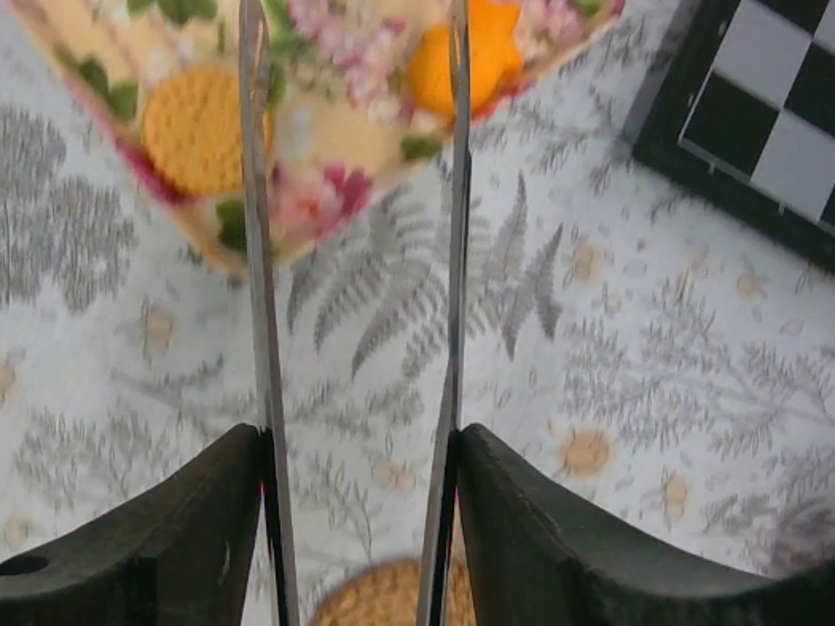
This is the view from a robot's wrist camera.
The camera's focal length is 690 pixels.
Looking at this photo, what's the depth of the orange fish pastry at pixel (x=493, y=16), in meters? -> Around 0.276 m
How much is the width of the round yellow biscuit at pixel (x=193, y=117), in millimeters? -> Around 36 mm
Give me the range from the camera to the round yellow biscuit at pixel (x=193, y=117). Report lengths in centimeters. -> Around 25.7 cm
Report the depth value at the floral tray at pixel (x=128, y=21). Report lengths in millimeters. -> Around 265 mm
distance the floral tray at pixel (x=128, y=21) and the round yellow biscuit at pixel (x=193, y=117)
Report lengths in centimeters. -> Around 4.9 cm
